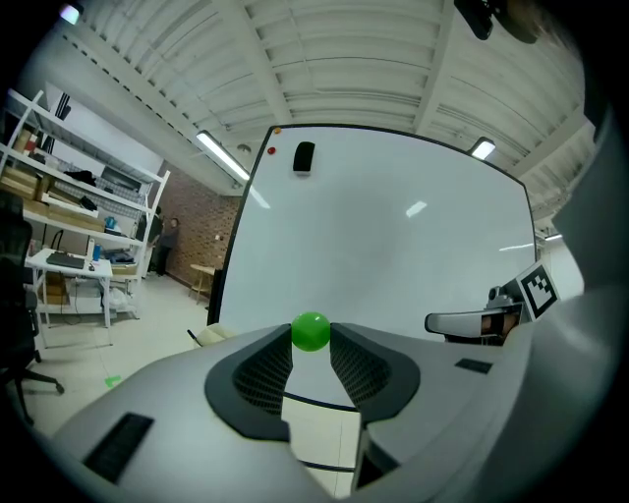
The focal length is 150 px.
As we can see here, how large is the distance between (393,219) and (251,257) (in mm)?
412

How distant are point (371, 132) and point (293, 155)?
29.0 cm

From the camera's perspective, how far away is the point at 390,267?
0.348 meters

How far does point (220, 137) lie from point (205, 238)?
2.239m

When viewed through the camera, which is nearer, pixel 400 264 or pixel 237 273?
pixel 400 264

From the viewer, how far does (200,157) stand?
7.192 ft

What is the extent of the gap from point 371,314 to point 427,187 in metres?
0.404

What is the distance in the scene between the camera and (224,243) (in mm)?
2975

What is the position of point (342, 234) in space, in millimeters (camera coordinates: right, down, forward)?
(77, -42, 381)

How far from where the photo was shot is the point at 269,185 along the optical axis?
1.451ft

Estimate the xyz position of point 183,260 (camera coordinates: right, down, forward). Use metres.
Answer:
(-3.316, 0.271, 3.090)

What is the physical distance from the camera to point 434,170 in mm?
366

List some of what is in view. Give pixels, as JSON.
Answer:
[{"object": "small green magnet", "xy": [312, 331]}]

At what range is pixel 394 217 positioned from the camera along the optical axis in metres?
0.366

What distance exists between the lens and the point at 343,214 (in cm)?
38.9

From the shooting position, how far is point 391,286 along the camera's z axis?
0.340 metres
